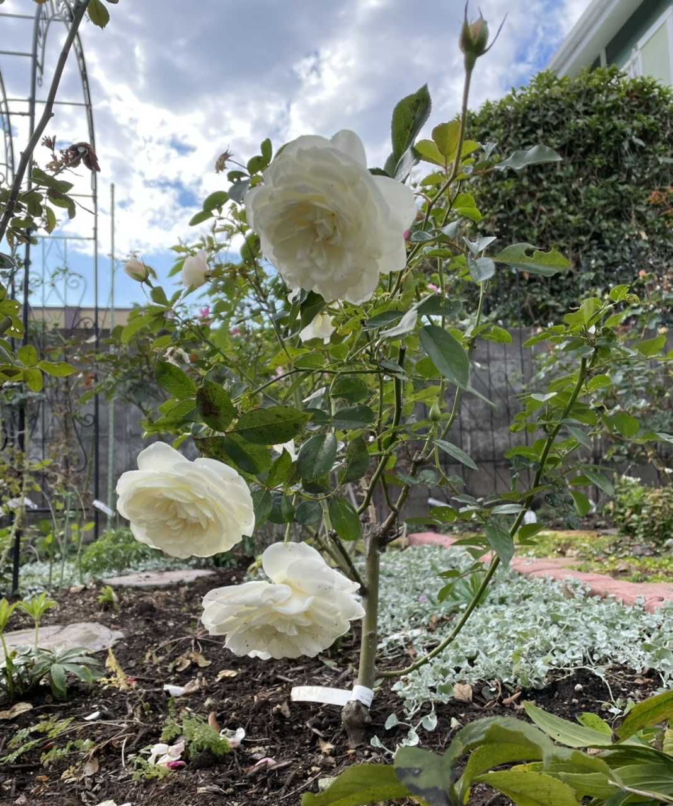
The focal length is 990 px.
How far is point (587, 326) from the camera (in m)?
0.91
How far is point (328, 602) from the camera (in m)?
0.78
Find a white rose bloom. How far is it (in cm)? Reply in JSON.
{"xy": [330, 218], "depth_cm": 69.2}
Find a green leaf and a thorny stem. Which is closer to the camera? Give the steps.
Green leaf: pixel (566, 730), depth ≈ 81.7 cm
Thorny stem: pixel (512, 532), depth ≈ 96.6 cm
Compare the depths: 81.7 < 96.6
Answer: green leaf
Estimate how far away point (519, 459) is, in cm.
100.1
